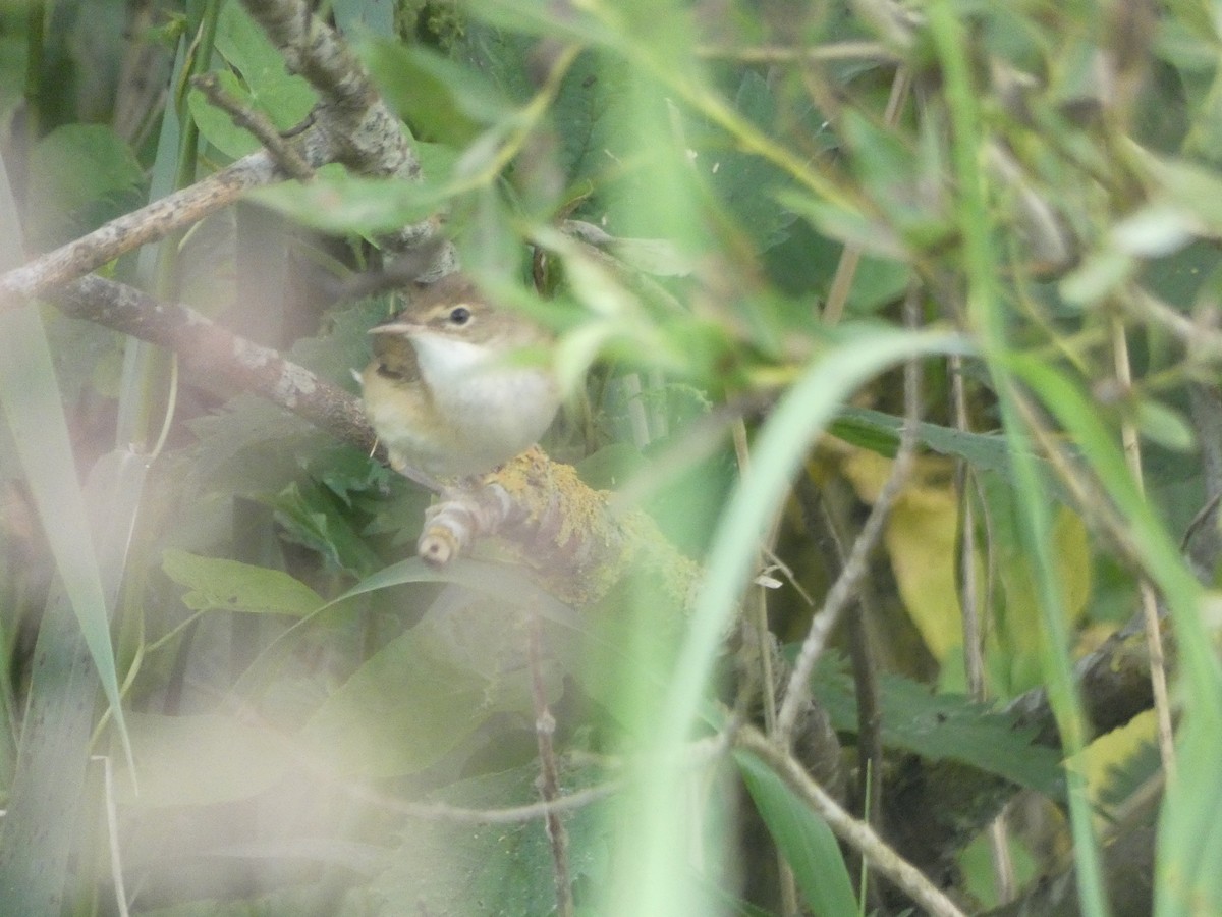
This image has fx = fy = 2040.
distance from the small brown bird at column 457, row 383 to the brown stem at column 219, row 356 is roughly 90 mm
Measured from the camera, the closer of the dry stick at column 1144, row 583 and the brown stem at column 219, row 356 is the dry stick.
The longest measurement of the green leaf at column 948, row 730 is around 112 mm.
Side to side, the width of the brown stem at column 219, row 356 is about 20 mm.
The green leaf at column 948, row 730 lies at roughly 868 mm from the camera.
